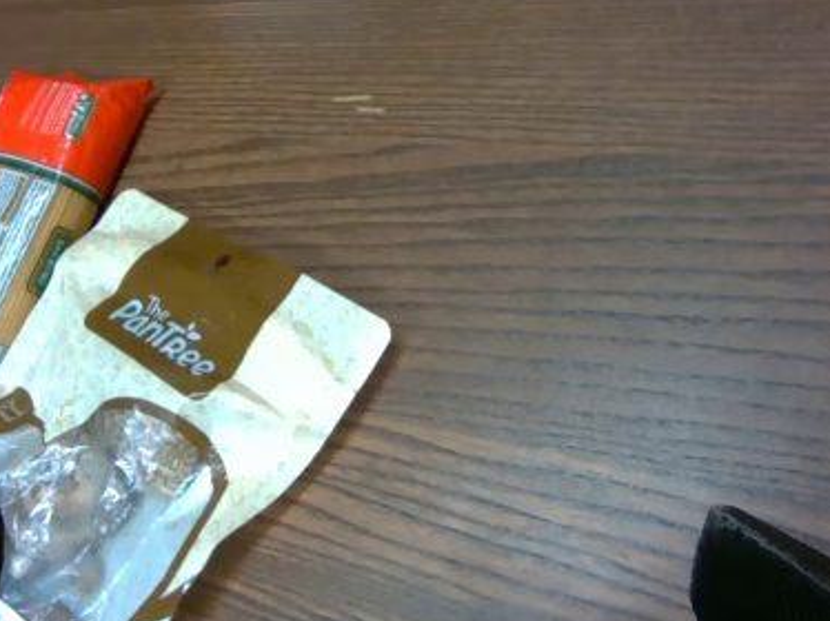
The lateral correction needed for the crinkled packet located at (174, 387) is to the left.
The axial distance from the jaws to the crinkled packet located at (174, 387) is 6 in.
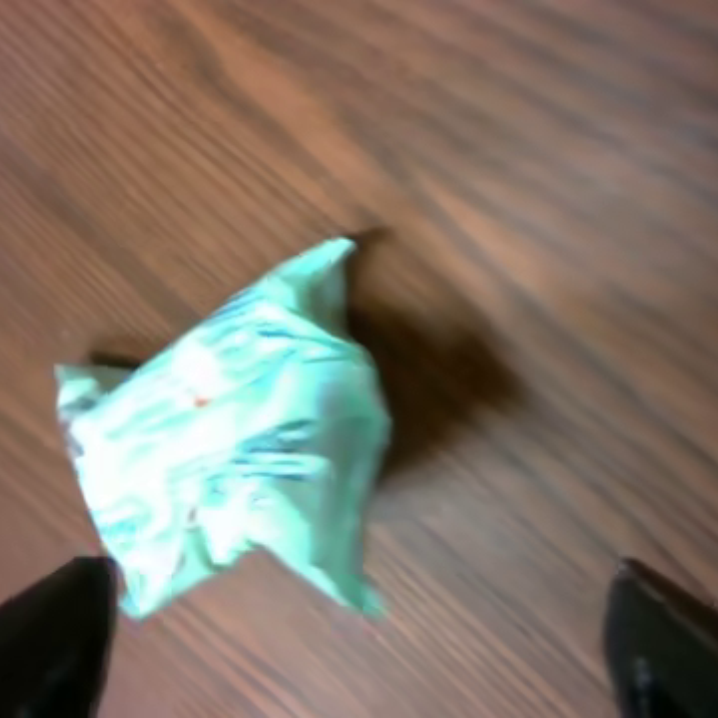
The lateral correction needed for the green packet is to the left.
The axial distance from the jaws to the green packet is 2 in.
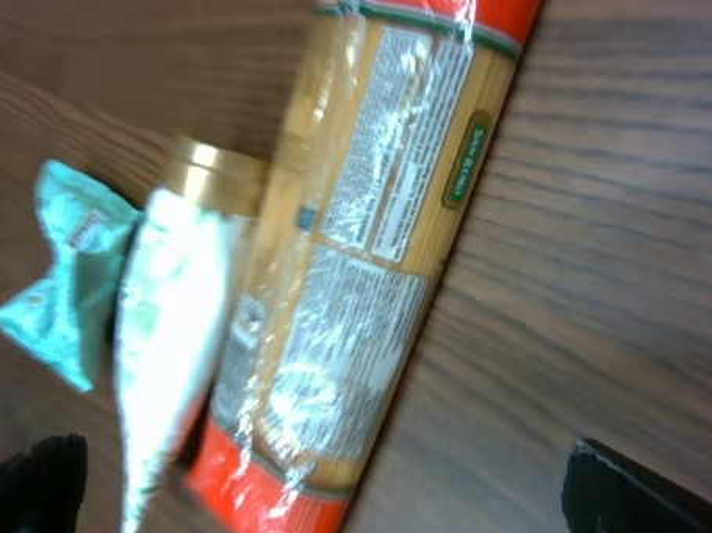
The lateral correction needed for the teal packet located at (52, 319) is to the left.
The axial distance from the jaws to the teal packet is 8 in.
